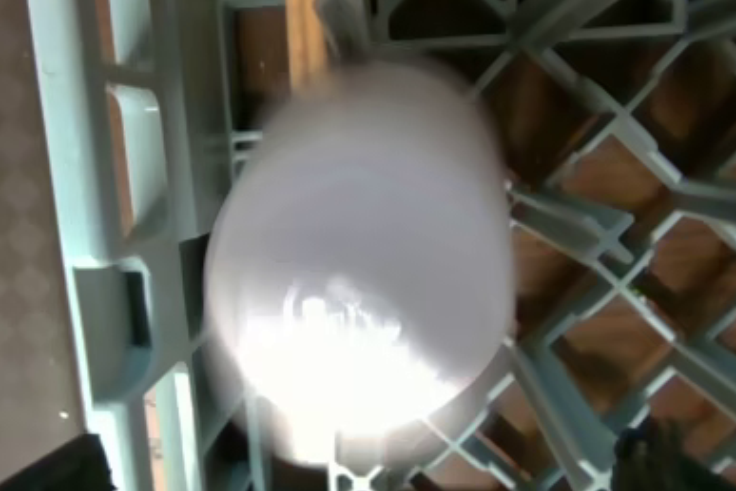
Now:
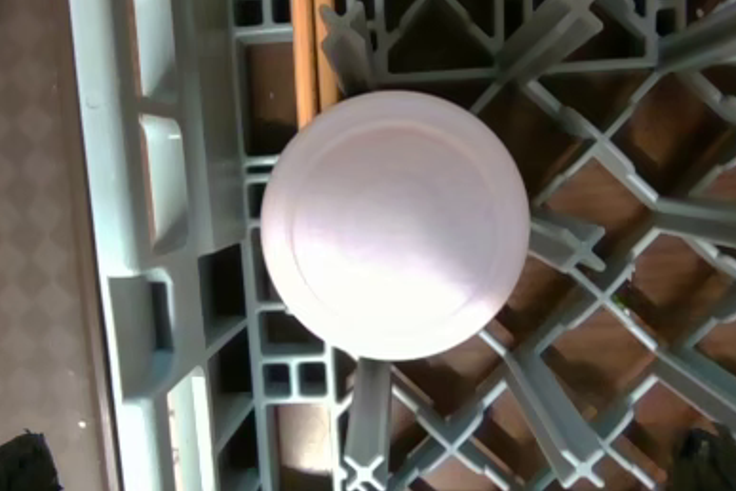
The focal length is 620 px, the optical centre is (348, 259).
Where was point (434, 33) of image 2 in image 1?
out of view
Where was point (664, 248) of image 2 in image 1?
[685, 232]
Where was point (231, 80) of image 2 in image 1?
[216, 48]
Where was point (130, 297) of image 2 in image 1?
[100, 290]
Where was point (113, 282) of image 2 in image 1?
[79, 274]
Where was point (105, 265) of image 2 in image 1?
[70, 255]
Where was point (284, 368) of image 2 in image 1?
hidden
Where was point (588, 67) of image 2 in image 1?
[608, 34]
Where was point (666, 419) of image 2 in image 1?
[682, 414]
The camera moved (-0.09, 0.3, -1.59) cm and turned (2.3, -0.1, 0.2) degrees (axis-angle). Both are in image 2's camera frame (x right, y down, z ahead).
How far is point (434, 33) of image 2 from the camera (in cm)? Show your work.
In image 1: out of view, so can't triangulate
Estimated depth ≈ 21.4 cm
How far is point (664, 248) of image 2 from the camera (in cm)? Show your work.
In image 1: (685, 232)
Lens distortion: small
Without the rotation = (685, 232) rotated by (-2.3, 0.1, -0.2) degrees = (686, 256)
Disparity in x = 686 - 664 = 22 px
Pixels from centre = 686 - 348 = 338 px
Depth = (focal length · move right - pixels from centre · move ahead) / disparity = (620 · (-0.09) - 338 · (-1.59)) / 22 = (-55.8 - (-537.42)) / 22 = 481.62 / 22 = 21.9 cm
